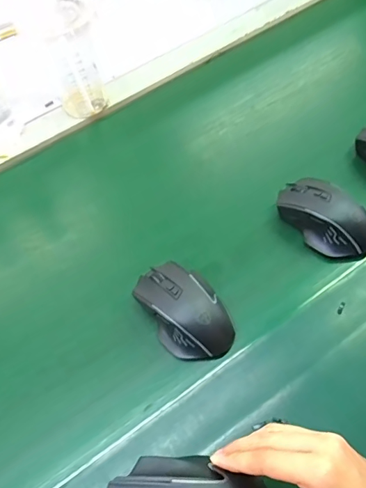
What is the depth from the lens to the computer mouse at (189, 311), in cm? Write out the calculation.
Edge pixels: (157, 266), (214, 359)
Physical size parallel to the image plane ≈ 11.1 cm
Size in pixels = sqrt((214 - 157)^2 + (359 - 266)^2) = 109 px
Focal length ≈ 430 px
Depth = focal length * physical size / size in pixels = 430 * 11.1 / 109 = 43.8 cm
